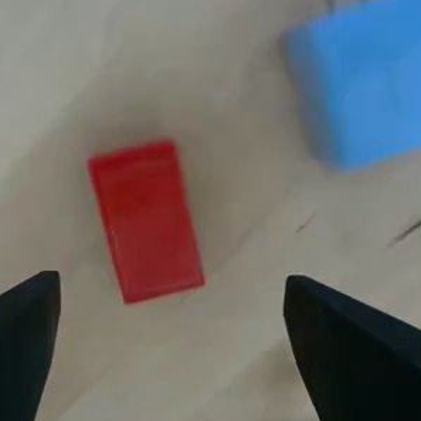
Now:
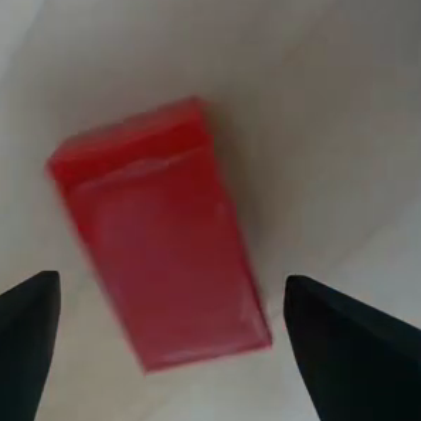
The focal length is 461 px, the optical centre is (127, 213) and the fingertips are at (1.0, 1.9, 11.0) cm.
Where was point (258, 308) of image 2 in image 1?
[197, 261]
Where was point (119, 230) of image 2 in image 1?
[123, 203]
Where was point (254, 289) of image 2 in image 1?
[195, 249]
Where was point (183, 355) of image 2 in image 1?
[150, 291]
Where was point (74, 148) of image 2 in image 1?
[102, 153]
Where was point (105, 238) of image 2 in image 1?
[115, 207]
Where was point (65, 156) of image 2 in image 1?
[98, 156]
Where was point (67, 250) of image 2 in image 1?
[80, 224]
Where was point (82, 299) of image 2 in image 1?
[84, 263]
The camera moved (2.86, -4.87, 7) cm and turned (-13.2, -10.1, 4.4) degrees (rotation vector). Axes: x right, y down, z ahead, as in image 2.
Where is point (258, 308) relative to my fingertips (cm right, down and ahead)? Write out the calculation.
Same point in image 1: (197, 261)
Lens distortion: small
Corrected for the turn = (197, 261) rotated by (13.2, 10.1, -4.4) degrees = (284, 145)
Parallax in y = 145 − 308 = -163 px
Pixels from centre = 145 − 213 = -68 px
Depth = (focal length × move down − pixels from centre × move ahead) / parallax = (461 × (-4.87) − (-68) × 7) / (-163) = (-2245.07 − (-476)) / (-163) = -1769.07 / (-163) = 10.9 cm
Right of the camera = (x − centre x) × depth / focal length = (258 − 127) × 10.9 / 461 = 3.1 cm
Down from the camera = (y − centre y) × depth / focal length = (308 − 213) × 10.9 / 461 = 2.2 cm
From the fingertips = (right, down, depth) − fingertips = (3.1, 2.2, 10.9) − (1.0, 1.9, 11.0) = (2.1, 0.3, -0.1) cm
If I closed now, would that point be between the fingertips? maybe
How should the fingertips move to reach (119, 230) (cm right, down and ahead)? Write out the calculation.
Same point in image 1: (123, 203)
Lens distortion: small
Corrected for the turn = (123, 203) rotated by (13.2, 10.1, -4.4) degrees = (201, 90)
Parallax in y = 90 − 230 = -140 px
Pixels from centre = 90 − 213 = -123 px
Depth = (focal length × move down − pixels from centre × move ahead) / parallax = (461 × (-4.87) − (-123) × 7) / (-140) = (-2245.07 − (-861)) / (-140) = -1384.07 / (-140) = 9.9 cm
Right of the camera = (x − centre x) × depth / focal length = (119 − 127) × 9.9 / 461 = -0.2 cm
Down from the camera = (y − centre y) × depth / focal length = (230 − 213) × 9.9 / 461 = 0.4 cm
From the fingertips = (right, down, depth) − fingertips = (-0.2, 0.4, 9.9) − (1.0, 1.9, 11.0) = (-1.2, -1.5, -1.1) cm
If I closed now, would that point be between the fingertips? no
